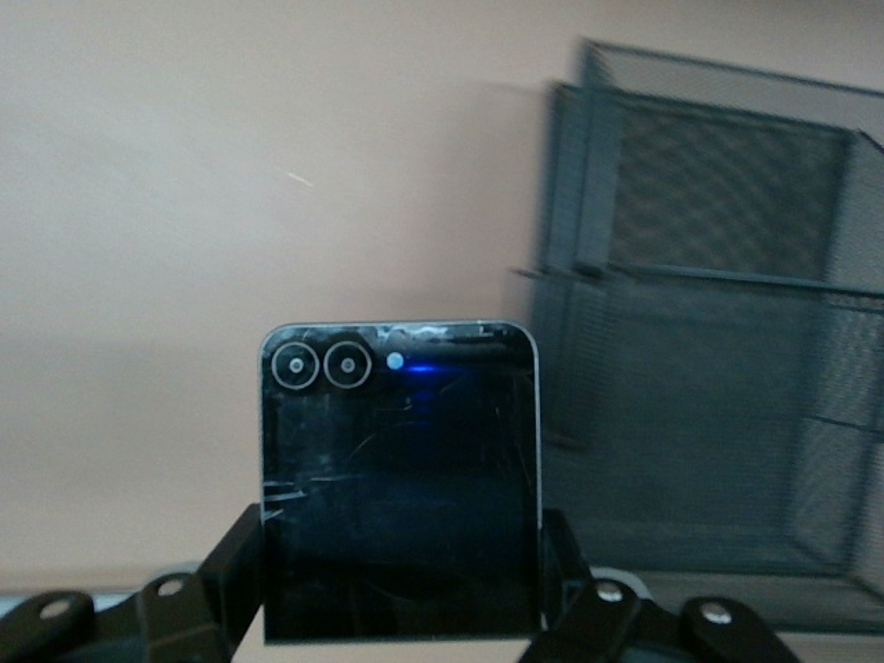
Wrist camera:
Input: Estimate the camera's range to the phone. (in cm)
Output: 13.8
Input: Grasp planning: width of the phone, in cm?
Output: 7.1
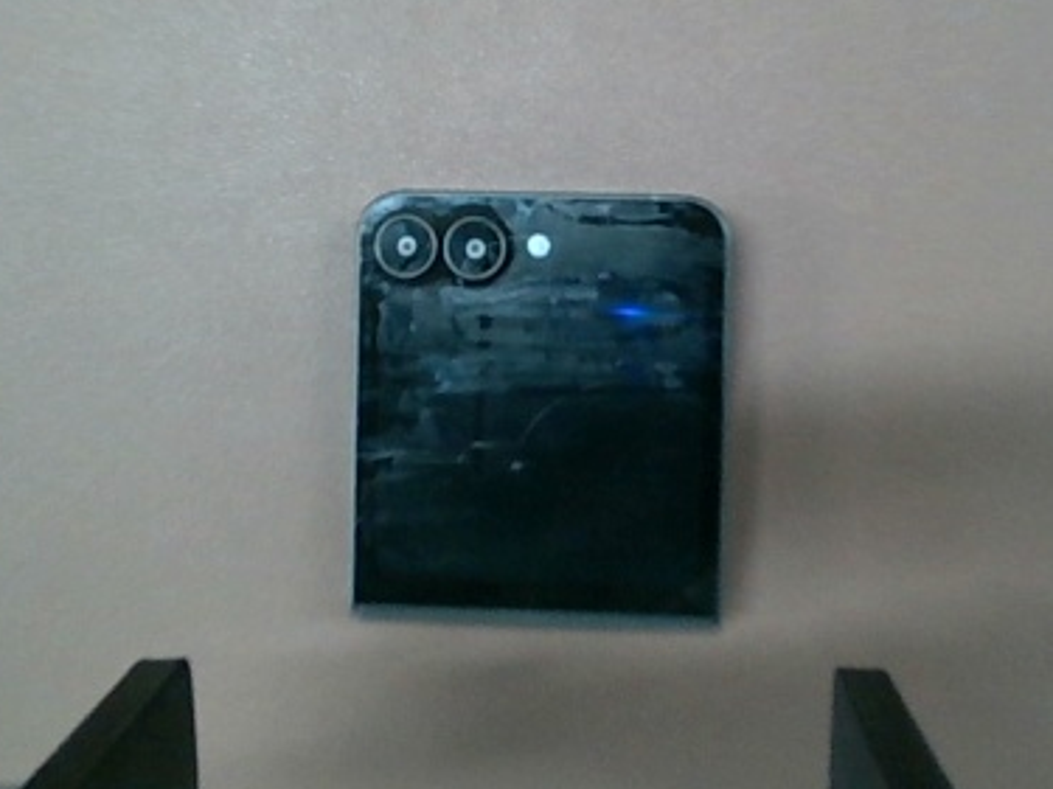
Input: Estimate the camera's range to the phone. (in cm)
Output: 20.5
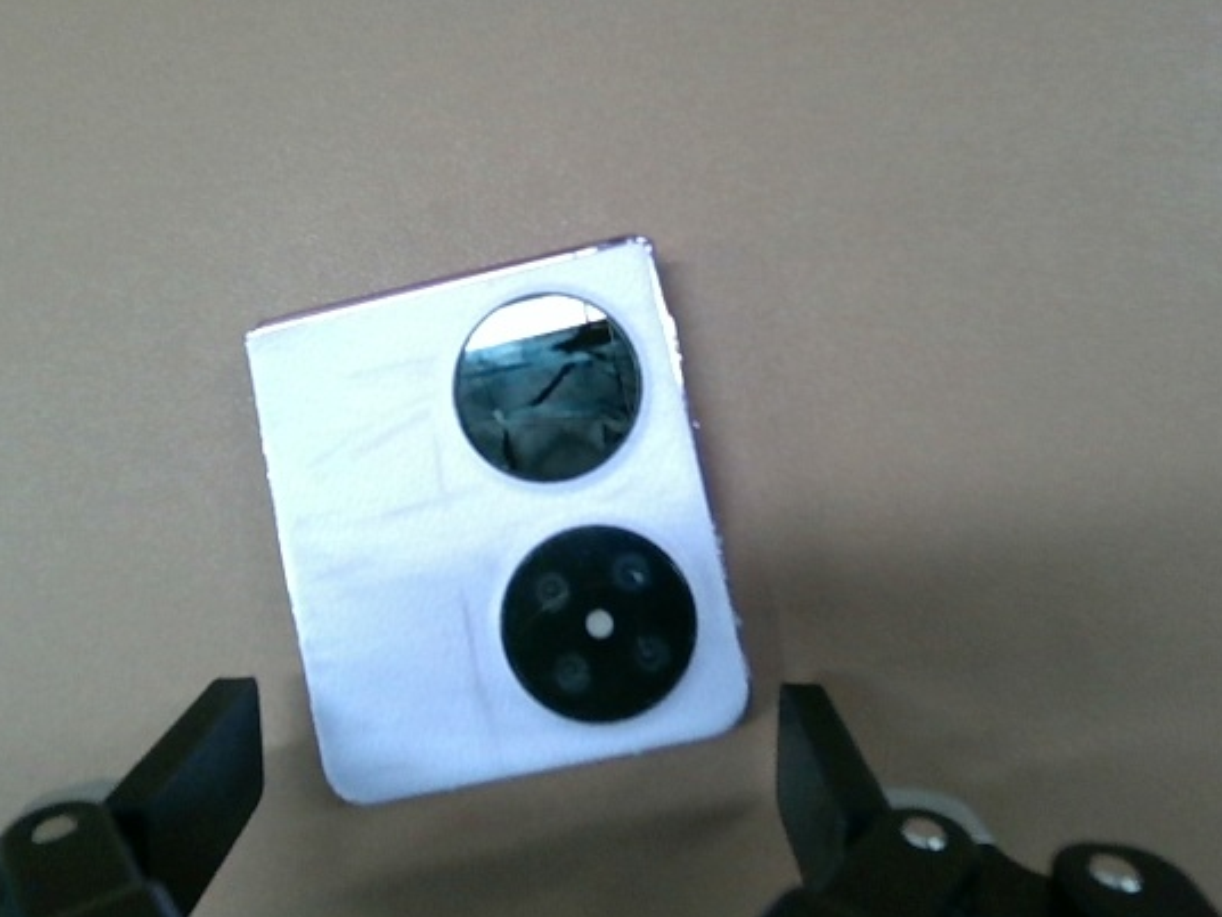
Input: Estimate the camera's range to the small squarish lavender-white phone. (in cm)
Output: 14.7
